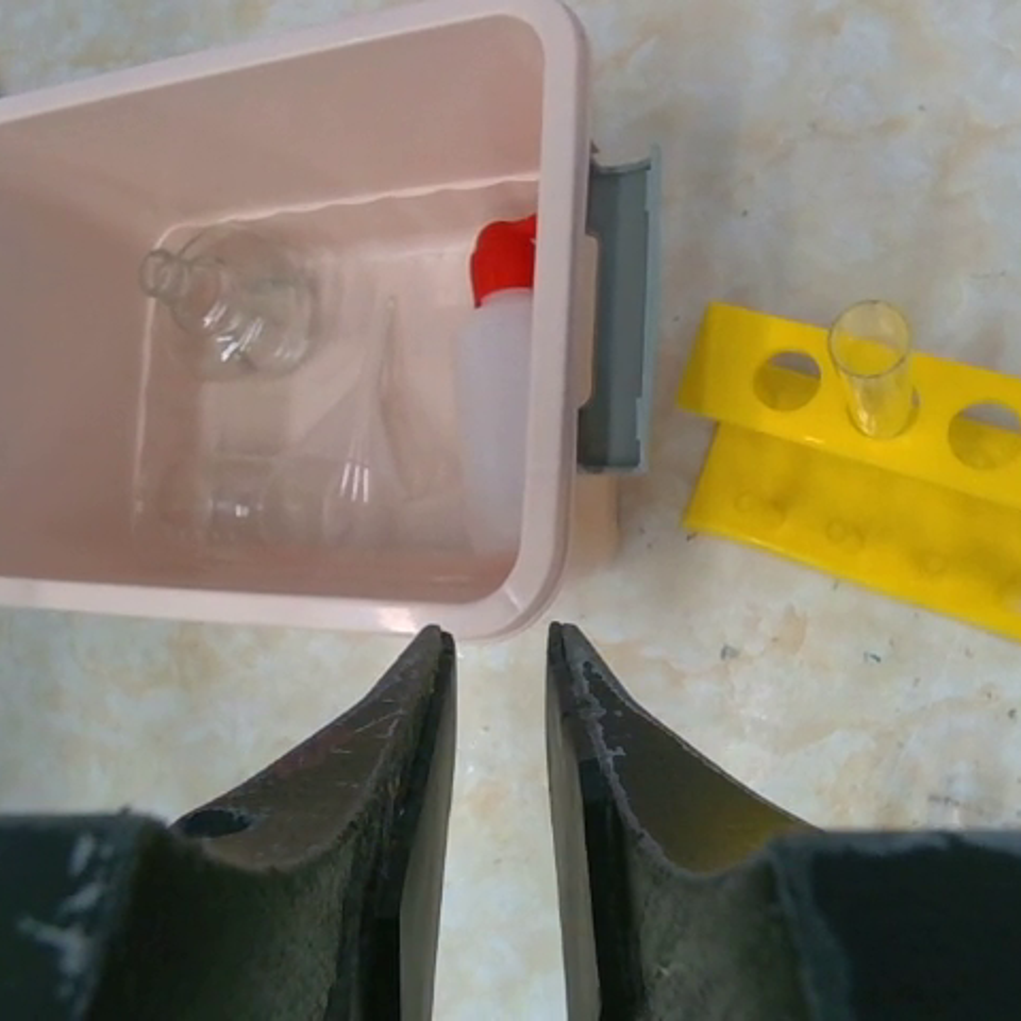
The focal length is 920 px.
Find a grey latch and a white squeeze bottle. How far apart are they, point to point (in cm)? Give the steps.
Grey latch: pixel (622, 186), depth ≈ 29.2 cm
White squeeze bottle: pixel (496, 330), depth ≈ 39.3 cm
Gap in the image plane ≈ 5.0 cm
Depth gap = 39.3 − 29.2 = 10.1 cm
Straight-line distance = √(gap in the image plane² + depth gap²) = √(5.0² + 10.1²) = 11.3 cm
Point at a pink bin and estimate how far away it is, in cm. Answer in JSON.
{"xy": [383, 128], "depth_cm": 37.4}
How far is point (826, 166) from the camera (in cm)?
39.6
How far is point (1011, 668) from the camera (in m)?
0.35
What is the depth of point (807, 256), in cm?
39.6
